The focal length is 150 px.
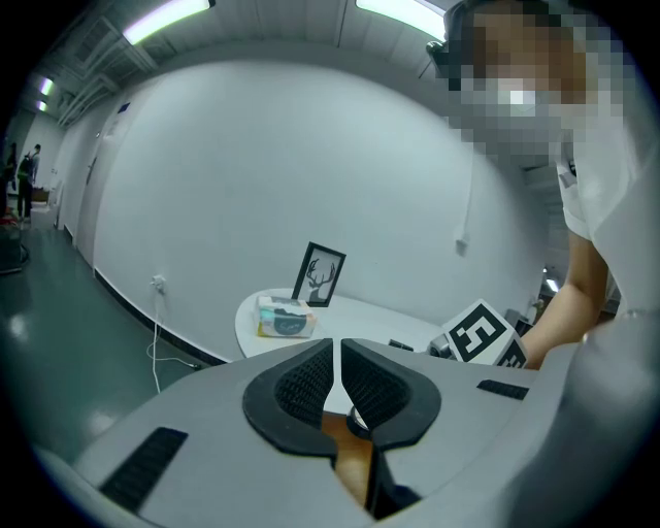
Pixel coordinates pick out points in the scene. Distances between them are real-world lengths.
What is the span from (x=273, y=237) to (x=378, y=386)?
0.78m

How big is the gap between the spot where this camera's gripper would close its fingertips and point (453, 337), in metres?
0.13

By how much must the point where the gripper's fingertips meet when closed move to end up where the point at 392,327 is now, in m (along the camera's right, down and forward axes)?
(0.227, 0.204, 0.467)

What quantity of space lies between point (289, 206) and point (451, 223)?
3.220ft

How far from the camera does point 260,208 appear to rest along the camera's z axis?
73.1 centimetres

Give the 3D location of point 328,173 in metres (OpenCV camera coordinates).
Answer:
(-0.027, -0.467, 0.746)

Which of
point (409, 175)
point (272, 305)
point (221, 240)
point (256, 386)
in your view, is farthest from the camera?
point (409, 175)

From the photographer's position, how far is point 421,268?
84.8 centimetres

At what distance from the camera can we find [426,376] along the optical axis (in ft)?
0.18

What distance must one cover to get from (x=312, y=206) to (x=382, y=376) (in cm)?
78.0

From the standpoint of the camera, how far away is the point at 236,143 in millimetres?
676

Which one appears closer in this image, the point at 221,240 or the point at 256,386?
the point at 256,386

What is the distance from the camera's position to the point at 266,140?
0.69 m

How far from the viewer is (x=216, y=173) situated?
68.3cm

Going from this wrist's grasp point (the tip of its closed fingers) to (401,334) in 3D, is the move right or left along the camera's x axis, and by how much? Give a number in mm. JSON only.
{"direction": "right", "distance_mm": 246}

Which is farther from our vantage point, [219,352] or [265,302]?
[219,352]

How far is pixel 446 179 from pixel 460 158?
0.29 m

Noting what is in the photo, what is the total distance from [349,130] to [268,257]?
2.762 ft

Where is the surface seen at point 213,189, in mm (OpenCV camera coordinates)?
(-664, -412, 692)

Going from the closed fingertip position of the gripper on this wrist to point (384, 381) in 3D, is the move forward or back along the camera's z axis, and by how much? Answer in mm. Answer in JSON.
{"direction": "back", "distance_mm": 46}

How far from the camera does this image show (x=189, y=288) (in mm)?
720

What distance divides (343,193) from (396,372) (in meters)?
0.81

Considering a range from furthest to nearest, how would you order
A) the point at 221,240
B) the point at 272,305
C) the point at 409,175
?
the point at 409,175 > the point at 221,240 > the point at 272,305

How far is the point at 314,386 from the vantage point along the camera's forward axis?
0.08 meters

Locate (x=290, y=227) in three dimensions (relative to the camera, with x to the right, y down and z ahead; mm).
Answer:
(-217, -180, 753)

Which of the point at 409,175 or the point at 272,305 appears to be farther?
the point at 409,175

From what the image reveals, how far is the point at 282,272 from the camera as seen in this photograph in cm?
76.9
